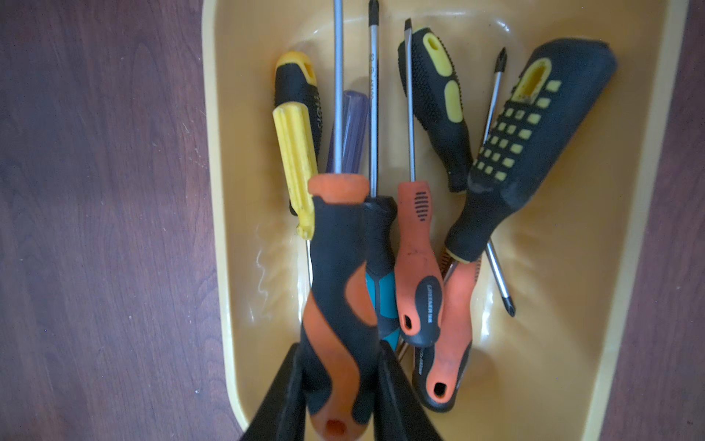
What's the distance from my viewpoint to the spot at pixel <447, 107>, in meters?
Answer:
0.124 m
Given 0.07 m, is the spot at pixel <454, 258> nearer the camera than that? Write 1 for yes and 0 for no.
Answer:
0
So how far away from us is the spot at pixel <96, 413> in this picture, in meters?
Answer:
0.232 m
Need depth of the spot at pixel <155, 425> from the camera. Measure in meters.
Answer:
0.225 m
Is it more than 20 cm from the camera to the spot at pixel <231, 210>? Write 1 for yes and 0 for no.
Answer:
0
